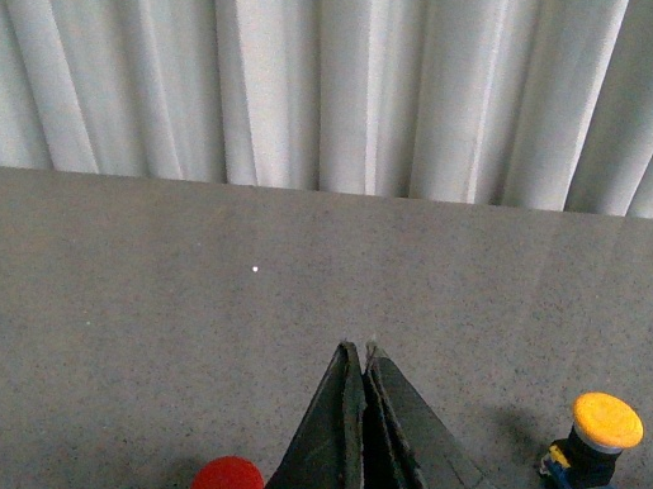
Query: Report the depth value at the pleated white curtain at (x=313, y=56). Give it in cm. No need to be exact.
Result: Around 66 cm.
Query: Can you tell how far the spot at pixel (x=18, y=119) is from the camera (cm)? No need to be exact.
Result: The spot at pixel (x=18, y=119) sits about 75 cm away.
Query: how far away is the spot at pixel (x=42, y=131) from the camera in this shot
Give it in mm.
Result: The depth is 754 mm.
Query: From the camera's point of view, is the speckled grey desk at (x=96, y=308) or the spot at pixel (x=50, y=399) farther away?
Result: The speckled grey desk at (x=96, y=308), it's more distant.
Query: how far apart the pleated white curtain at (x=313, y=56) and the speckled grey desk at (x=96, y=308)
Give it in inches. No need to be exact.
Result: The distance is about 16 in.
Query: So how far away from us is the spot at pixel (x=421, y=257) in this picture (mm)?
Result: Somewhere near 586 mm.
